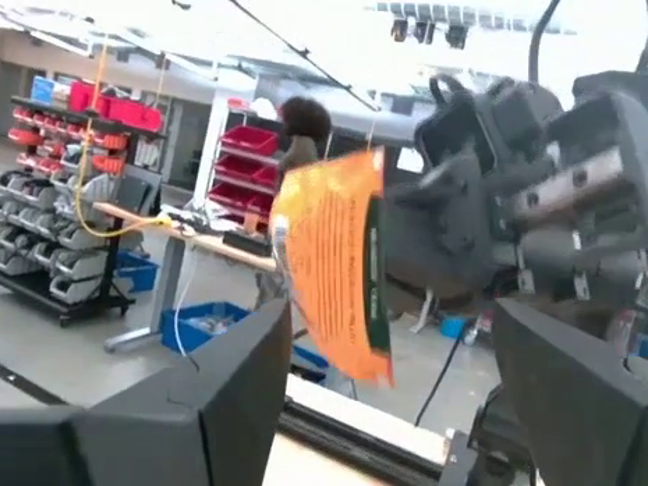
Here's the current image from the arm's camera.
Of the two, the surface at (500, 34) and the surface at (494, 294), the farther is the surface at (500, 34).
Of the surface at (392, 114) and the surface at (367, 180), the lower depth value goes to the surface at (367, 180).
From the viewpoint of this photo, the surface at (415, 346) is 375 centimetres away.
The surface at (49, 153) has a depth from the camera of 293 centimetres.
